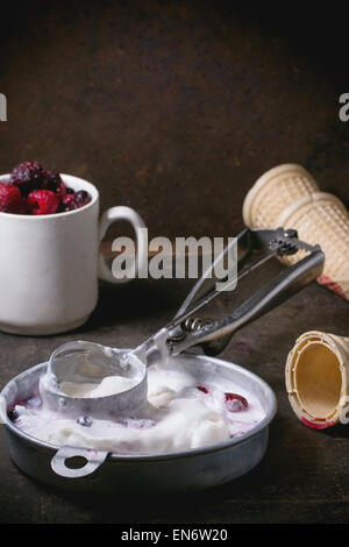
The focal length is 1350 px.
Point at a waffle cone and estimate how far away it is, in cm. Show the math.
Position in the image: (276, 194)
Opposite edges: (244, 220), (307, 171)
Span in the image = √((307 − 244)² + (220 − 171)²) = 80 px
True span ≈ 6.3 cm
Depth = focal length × true span ÷ span in the image = 1350 × 6.3 ÷ 80 = 106.3 cm
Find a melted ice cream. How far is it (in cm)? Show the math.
Position in the image: (156, 419)
Opposite edges: (16, 424), (261, 407)
Span in the image = √((261 − 16)² + (424 − 407)²) = 246 px
True span ≈ 14.5 cm
Depth = focal length × true span ÷ span in the image = 1350 × 14.5 ÷ 246 = 79.6 cm
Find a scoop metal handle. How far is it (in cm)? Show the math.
Position in the image: (256, 300)
Opposite edges: (173, 354), (319, 246)
Span in the image = √((319 − 173)² + (354 − 246)²) = 182 px
True span ≈ 11.7 cm
Depth = focal length × true span ÷ span in the image = 1350 × 11.7 ÷ 182 = 86.8 cm
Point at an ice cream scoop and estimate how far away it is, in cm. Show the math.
Position in the image: (178, 328)
Opposite edges: (50, 407), (318, 247)
Span in the image = √((318 − 50)² + (407 − 247)²) = 312 px
True span ≈ 19.7 cm
Depth = focal length × true span ÷ span in the image = 1350 × 19.7 ÷ 312 = 85.2 cm
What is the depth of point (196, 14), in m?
1.064
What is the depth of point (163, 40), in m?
1.070
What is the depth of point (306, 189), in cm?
107.2
